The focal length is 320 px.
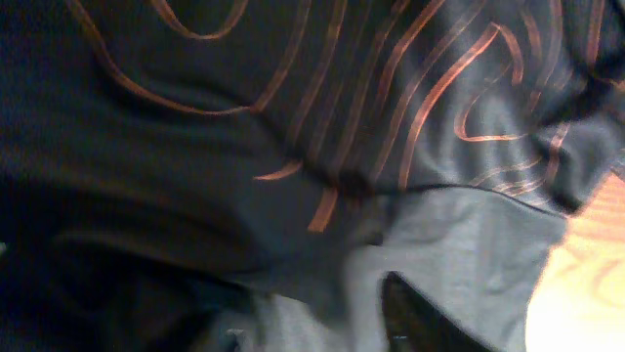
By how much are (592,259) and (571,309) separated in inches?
2.03

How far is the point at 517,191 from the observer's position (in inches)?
5.90

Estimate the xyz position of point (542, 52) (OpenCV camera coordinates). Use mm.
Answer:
(88, -48, 122)

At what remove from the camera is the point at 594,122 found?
0.155 meters

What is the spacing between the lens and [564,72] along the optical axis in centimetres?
13.2

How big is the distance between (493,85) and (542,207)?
8.9cm

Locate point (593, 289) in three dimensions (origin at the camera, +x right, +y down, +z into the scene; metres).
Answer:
(0.224, 0.091, 0.253)

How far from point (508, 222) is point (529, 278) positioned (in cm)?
6.5

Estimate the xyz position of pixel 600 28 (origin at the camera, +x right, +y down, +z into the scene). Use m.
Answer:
(0.118, -0.061, 0.130)

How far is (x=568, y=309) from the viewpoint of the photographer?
248mm

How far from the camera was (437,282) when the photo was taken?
0.148m

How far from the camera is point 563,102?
14.0 centimetres

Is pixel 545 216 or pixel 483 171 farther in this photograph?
pixel 545 216

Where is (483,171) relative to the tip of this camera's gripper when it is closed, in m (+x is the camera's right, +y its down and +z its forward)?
(0.072, -0.036, 0.037)

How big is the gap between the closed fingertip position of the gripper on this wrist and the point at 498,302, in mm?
149

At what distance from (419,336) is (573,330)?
31.1cm

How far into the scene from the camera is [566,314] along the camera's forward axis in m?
0.250

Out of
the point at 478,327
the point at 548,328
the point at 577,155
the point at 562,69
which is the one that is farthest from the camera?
the point at 548,328

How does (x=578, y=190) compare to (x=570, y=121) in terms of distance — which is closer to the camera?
(x=570, y=121)

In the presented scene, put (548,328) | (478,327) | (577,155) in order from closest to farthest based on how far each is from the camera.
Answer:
(577,155)
(478,327)
(548,328)

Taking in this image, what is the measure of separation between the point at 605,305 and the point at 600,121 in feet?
0.739

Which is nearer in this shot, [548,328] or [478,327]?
[478,327]

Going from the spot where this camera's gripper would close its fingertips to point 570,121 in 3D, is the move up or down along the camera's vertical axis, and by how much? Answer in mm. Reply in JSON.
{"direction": "up", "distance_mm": 60}

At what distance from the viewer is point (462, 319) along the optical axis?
0.172 metres

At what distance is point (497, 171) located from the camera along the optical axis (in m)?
0.136

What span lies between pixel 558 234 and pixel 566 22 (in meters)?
0.125
